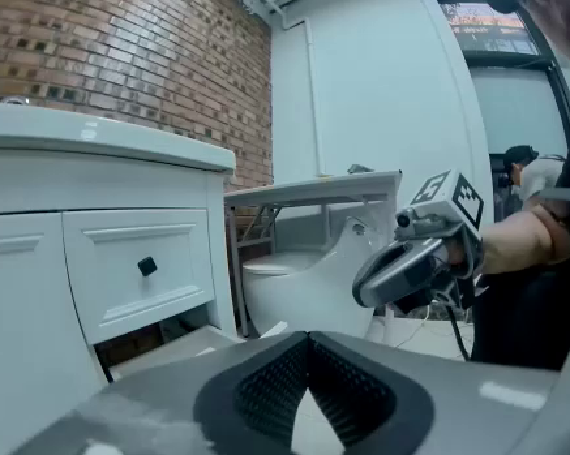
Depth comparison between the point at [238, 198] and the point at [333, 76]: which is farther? point at [333, 76]
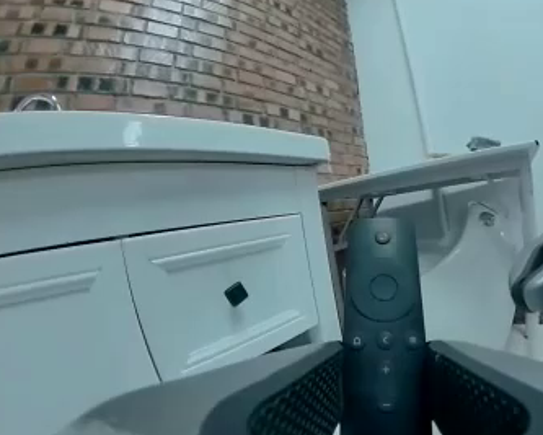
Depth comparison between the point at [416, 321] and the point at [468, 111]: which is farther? point at [468, 111]
